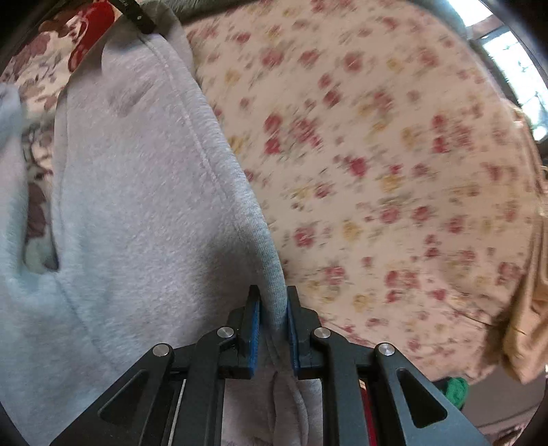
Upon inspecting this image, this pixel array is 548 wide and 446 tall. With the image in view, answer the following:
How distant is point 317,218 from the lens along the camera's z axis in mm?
255

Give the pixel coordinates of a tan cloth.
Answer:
(527, 326)

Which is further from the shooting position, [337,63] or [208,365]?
[337,63]

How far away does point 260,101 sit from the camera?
23.2cm

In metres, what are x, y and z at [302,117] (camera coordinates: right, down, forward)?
(0.040, -0.146, 0.229)

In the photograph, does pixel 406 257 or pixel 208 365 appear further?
pixel 406 257

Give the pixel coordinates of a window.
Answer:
[514,58]

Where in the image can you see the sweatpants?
(137, 206)

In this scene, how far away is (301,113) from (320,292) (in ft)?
0.76

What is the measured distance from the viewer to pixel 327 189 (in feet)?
0.81

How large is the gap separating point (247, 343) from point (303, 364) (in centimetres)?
2.3

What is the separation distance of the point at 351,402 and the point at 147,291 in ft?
0.49

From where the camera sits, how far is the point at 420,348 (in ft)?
0.84

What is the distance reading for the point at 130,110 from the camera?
161 millimetres

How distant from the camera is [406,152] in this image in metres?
0.21

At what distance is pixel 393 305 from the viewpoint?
26.4 cm

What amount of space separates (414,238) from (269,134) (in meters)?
0.24

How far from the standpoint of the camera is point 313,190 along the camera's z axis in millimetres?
249

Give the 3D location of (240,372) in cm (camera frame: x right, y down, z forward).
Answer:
(-1.1, 5.0, 6.5)
